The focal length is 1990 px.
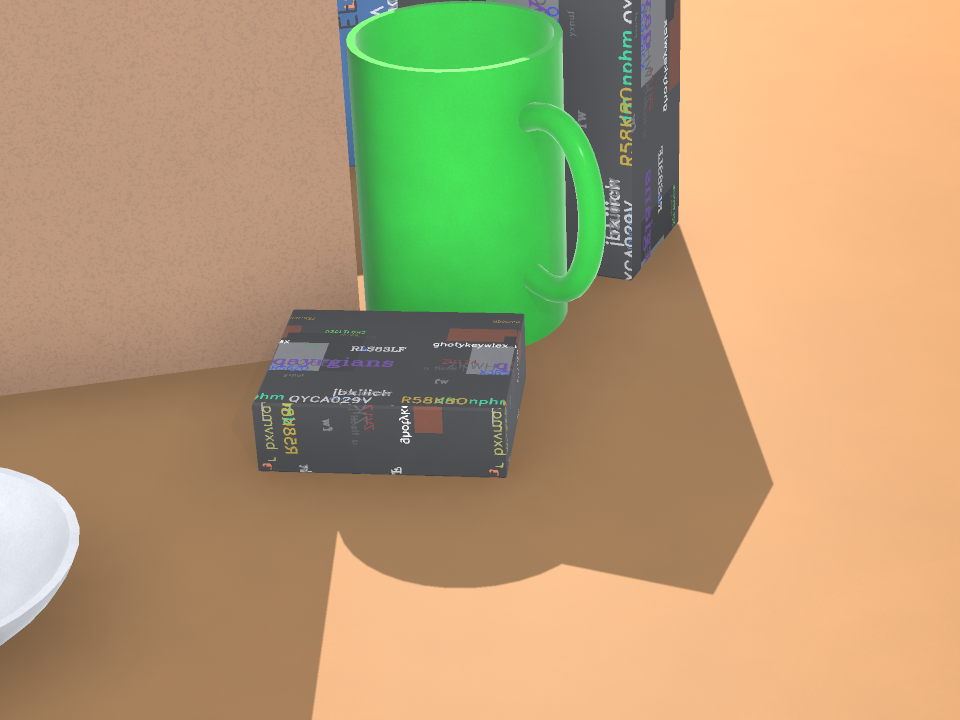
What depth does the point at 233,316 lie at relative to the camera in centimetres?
74.6

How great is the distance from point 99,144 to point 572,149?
167mm

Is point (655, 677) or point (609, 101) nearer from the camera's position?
point (655, 677)

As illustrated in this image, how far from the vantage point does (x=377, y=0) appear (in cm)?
88.8

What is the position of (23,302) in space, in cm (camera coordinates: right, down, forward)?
(-16.6, -2.1, 72.6)

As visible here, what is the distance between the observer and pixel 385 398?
672 mm

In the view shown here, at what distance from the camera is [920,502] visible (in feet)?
2.141

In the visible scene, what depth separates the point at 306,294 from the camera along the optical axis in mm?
748

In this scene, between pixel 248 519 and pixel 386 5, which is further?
pixel 386 5

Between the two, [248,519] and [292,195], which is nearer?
[248,519]

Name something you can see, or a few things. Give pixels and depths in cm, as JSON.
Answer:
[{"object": "mug", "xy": [470, 164], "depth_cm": 71.8}]

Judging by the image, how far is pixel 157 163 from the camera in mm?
712

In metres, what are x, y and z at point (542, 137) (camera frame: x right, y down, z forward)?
(0.023, -0.081, 0.728)

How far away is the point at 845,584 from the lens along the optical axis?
2.012 feet

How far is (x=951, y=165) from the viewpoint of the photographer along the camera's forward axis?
0.898 m

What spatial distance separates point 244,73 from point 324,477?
14.6 centimetres

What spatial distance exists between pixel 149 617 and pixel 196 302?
0.534 feet

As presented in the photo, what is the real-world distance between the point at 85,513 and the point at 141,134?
0.451 feet
